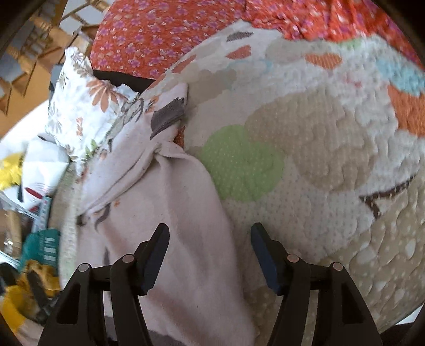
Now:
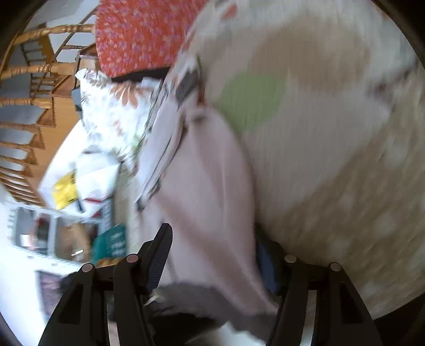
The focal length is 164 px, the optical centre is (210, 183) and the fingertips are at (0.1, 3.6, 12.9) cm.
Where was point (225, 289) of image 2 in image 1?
[183, 340]
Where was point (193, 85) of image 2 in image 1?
[177, 117]
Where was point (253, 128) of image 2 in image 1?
[238, 199]
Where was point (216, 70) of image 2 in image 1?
[205, 111]
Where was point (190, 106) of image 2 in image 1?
[167, 139]
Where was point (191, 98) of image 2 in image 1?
[170, 131]
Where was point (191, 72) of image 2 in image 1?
[179, 102]
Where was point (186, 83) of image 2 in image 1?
[169, 112]
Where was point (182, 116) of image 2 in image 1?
[156, 147]
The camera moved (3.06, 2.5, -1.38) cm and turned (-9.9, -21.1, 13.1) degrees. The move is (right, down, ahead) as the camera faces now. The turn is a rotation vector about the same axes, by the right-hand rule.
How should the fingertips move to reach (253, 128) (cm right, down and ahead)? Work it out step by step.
Match in image 1: (238, 199)
Lens distortion: small
Without the rotation = (238, 199) rotated by (9.9, 21.1, -13.1) degrees = (307, 155)
Disparity in x = 307 - 253 = 54 px
Pixels from centre = 307 - 210 = 97 px
Depth = (focal length * move right - pixels from centre * move ahead) / disparity = (164 * 3.06 - 97 * (-1.38)) / 54 = (501.84 - (-133.86)) / 54 = 635.7 / 54 = 11.8 cm
Right of the camera: about 3.3 cm
Down from the camera: about -4.2 cm
Offset = (right, down, depth) - fingertips = (3.3, -4.2, 11.8) - (0.1, 3.6, 12.9) = (3.2, -7.8, -1.1) cm
Would closing now pinch that exact spot? no
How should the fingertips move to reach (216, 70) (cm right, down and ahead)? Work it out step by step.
Match in image 1: (205, 111)
Lens distortion: too large to triangulate
Estimated depth: about 19.3 cm
Right of the camera: about 1.0 cm
Down from the camera: about -16.1 cm
Offset = (right, down, depth) - fingertips = (1.0, -16.1, 19.3) - (0.1, 3.6, 12.9) = (0.9, -19.7, 6.4) cm
Would closing now pinch that exact spot? no
